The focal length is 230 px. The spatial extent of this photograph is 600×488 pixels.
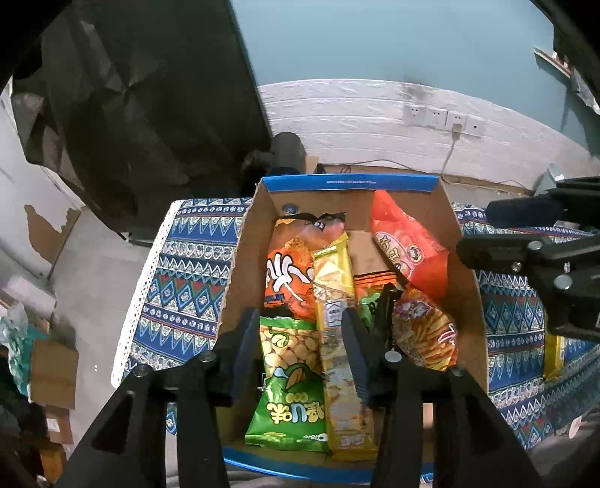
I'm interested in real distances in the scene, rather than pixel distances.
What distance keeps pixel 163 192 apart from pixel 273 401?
1.713ft

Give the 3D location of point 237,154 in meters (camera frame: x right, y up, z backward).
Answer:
(-0.179, 0.287, -0.617)

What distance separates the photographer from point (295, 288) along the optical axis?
0.773 ft

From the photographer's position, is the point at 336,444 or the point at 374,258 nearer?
the point at 336,444

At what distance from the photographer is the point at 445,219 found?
215mm

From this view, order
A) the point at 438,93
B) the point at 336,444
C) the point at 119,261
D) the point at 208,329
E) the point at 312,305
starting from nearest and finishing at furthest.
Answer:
1. the point at 336,444
2. the point at 312,305
3. the point at 208,329
4. the point at 438,93
5. the point at 119,261

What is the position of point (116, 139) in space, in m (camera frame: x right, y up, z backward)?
(-0.388, 0.241, -0.330)

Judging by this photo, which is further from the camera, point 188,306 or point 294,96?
point 294,96

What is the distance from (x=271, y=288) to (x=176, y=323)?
0.18 meters

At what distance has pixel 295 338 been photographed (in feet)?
0.67

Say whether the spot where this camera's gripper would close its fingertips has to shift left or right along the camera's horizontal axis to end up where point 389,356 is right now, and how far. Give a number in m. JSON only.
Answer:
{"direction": "right", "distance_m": 0.034}

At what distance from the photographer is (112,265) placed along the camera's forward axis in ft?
3.04

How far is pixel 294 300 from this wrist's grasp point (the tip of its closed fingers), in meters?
0.10

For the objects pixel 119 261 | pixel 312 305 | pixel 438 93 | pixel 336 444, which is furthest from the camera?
pixel 119 261

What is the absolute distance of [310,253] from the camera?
254 millimetres

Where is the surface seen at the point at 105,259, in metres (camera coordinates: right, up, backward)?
(-1.087, -0.040, -0.960)

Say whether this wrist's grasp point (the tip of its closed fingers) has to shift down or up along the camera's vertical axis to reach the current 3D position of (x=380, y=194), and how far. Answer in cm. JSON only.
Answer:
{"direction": "up", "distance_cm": 10.3}

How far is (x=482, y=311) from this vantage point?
0.14m

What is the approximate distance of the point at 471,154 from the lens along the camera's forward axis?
2.163ft

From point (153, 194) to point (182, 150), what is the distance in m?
0.14

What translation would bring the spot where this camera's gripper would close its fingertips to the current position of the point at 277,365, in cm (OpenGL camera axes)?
(-1.9, -6.6, -5.8)

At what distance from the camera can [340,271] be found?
0.21m

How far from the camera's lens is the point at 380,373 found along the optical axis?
0.07 metres

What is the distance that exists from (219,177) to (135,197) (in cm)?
24.5

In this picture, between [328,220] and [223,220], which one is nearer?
[328,220]

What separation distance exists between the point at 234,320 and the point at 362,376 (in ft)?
0.47

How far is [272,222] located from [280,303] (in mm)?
109
